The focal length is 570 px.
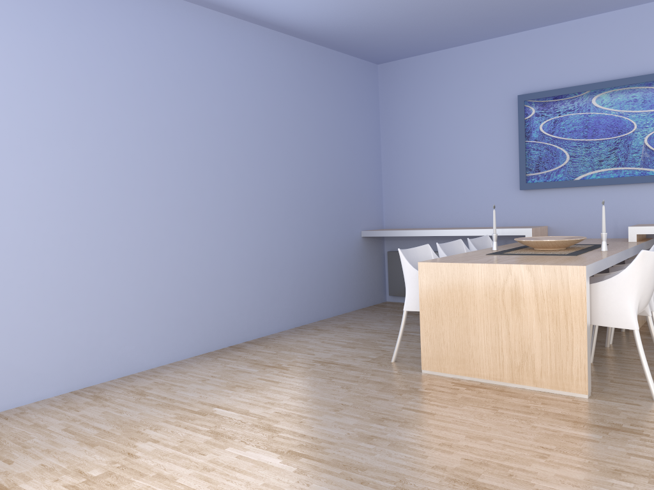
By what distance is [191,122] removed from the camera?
4.32 meters

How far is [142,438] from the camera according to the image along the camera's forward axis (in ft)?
9.07

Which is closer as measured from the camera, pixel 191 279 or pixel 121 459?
pixel 121 459

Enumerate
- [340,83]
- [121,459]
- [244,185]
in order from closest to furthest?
[121,459]
[244,185]
[340,83]

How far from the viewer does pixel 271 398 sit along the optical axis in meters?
3.27

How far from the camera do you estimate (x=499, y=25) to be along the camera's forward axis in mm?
5168

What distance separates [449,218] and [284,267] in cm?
194

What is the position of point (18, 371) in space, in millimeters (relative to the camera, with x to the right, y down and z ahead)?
(-1808, 742, 3317)

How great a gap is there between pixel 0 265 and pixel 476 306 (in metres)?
2.78

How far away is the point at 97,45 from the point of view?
371 cm

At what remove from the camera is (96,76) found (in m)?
3.70

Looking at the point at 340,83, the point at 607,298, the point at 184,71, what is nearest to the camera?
the point at 607,298

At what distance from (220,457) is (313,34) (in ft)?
13.0

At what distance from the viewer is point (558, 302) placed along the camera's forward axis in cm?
310

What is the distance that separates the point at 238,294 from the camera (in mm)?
4702

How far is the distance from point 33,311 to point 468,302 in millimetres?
2611

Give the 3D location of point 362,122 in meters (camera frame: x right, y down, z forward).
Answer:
(0.38, -1.33, 6.15)

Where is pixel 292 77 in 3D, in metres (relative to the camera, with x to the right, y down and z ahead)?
(-0.32, -1.55, 5.23)

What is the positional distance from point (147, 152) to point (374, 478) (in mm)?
2782

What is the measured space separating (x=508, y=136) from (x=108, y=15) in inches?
146

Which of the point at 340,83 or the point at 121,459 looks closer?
the point at 121,459

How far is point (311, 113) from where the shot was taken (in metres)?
5.46

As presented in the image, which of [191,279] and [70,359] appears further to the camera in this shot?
[191,279]
